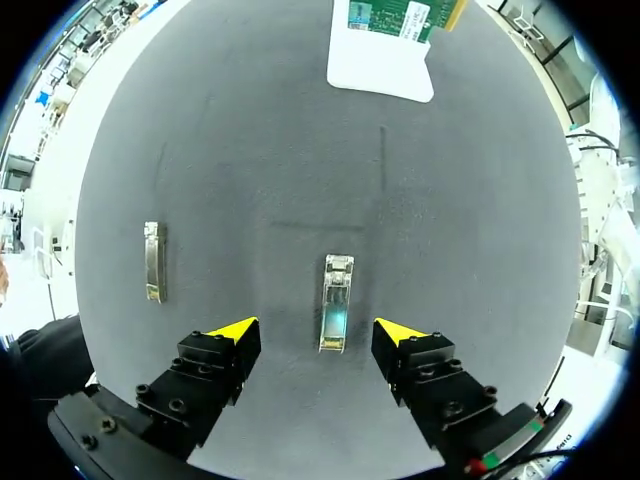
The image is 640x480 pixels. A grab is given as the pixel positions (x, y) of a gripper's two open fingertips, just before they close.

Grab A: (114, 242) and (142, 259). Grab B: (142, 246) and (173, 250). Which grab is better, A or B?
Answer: B

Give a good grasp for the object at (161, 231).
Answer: [[136, 251], [181, 254]]

